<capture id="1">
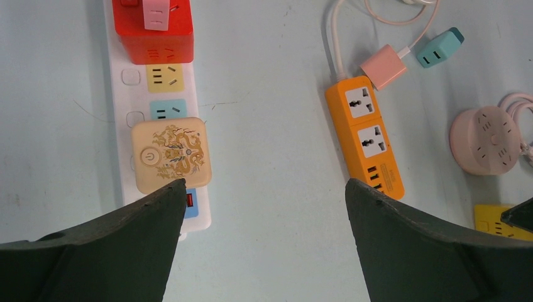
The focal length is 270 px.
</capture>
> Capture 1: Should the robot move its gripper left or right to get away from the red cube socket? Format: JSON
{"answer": "right"}
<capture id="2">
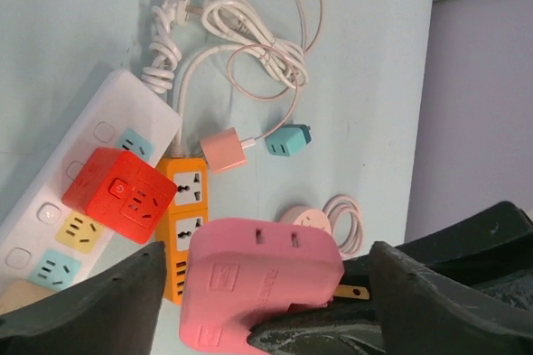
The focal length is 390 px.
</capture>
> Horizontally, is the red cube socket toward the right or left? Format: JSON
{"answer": "left"}
